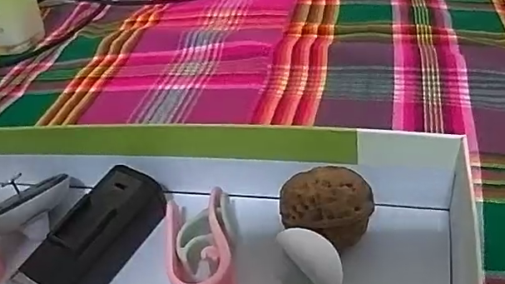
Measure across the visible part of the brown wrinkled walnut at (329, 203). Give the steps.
Actual span ≈ 3.0 cm
Edges: (284, 184), (369, 220)
Span in pixels = √((369 - 284)² + (220 - 184)²) = 92 px
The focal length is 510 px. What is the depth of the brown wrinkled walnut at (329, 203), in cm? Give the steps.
Distance = focal length · actual span / span in pixels = 510 · 3.0 / 92 = 16.6 cm
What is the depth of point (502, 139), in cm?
20.4
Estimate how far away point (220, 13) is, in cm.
33.9
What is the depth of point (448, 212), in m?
0.177
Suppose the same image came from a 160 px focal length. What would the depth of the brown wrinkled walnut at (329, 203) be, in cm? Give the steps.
Distance = focal length · actual span / span in pixels = 160 · 3.0 / 92 = 5.2 cm
